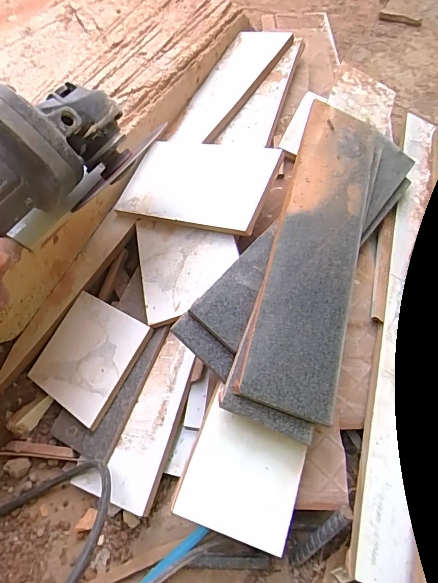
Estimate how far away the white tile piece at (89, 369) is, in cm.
34.3
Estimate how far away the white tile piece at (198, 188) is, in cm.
37.2
